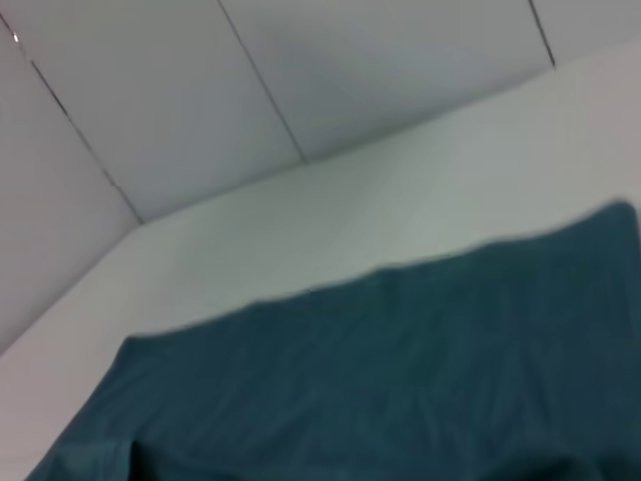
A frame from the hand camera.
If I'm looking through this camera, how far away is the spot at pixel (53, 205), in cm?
about 111.8 centimetres
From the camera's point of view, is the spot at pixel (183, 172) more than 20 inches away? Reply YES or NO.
YES
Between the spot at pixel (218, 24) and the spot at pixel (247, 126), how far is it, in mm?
about 159 millimetres
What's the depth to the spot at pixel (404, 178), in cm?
about 79.7 centimetres
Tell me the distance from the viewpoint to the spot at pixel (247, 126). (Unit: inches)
about 41.6 inches
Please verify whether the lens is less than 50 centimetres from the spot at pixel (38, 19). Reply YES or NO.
NO
